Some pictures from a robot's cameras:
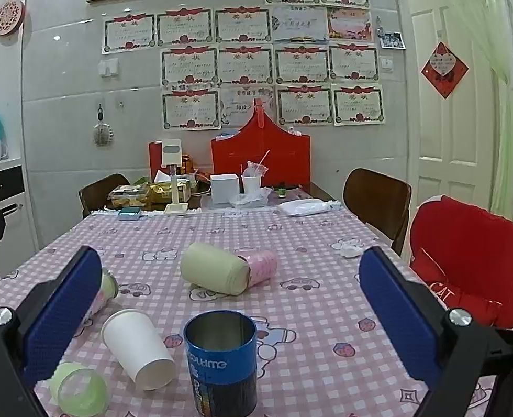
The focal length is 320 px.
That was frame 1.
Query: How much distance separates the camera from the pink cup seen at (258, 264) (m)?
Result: 0.55
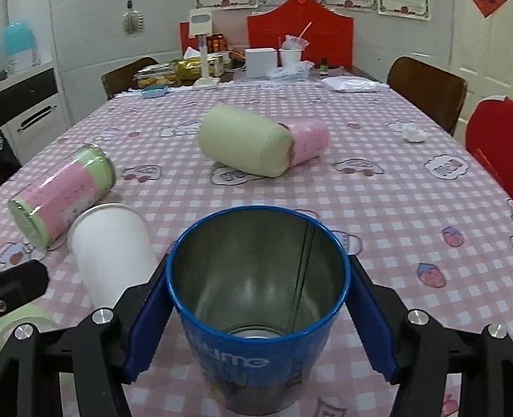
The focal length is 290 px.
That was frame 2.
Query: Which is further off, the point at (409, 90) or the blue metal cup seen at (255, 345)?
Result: point at (409, 90)
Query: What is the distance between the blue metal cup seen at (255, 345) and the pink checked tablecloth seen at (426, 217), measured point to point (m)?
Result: 0.27
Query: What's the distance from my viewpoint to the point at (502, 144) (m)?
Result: 0.46
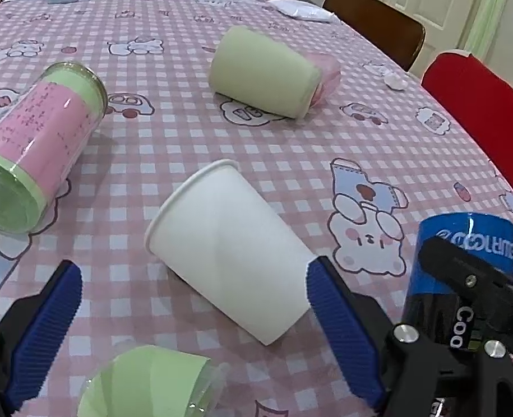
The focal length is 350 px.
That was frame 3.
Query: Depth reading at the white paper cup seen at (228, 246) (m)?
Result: 0.16
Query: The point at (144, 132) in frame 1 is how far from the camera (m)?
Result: 1.43
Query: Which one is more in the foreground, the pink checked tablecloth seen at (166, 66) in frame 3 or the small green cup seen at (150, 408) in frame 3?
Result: small green cup
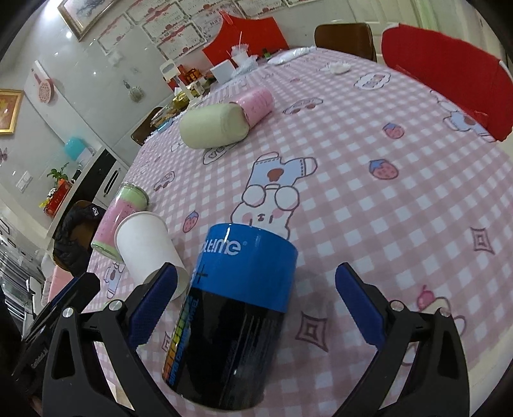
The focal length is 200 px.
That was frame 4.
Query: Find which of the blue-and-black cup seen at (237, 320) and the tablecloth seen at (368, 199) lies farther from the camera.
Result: tablecloth
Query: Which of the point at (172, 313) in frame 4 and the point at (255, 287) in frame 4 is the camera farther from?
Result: point at (172, 313) in frame 4
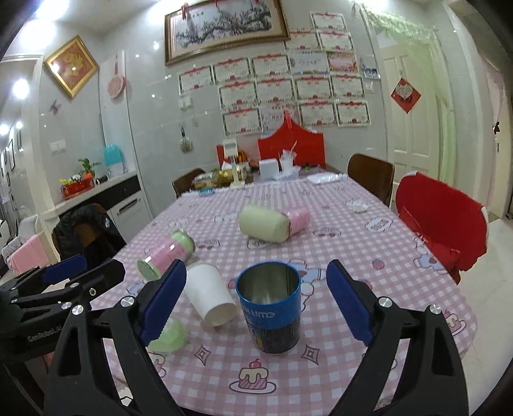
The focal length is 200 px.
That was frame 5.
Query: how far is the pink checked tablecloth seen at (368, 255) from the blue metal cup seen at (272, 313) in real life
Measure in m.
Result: 0.28
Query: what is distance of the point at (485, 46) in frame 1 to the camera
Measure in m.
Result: 1.40
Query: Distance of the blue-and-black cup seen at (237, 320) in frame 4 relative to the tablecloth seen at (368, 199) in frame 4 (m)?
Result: 0.14
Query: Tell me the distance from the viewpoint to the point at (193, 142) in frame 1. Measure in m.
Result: 1.46
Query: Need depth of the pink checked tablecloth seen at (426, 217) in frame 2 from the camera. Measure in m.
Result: 0.28
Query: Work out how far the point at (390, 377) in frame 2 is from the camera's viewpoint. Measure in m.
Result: 0.07
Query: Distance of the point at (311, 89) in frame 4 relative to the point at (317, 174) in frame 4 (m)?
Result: 0.23
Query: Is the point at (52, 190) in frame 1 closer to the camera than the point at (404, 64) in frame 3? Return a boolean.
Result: false
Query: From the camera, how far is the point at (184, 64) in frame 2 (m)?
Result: 0.83
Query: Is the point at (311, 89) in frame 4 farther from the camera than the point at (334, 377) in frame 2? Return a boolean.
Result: true
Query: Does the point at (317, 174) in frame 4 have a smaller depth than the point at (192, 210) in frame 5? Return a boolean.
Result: true
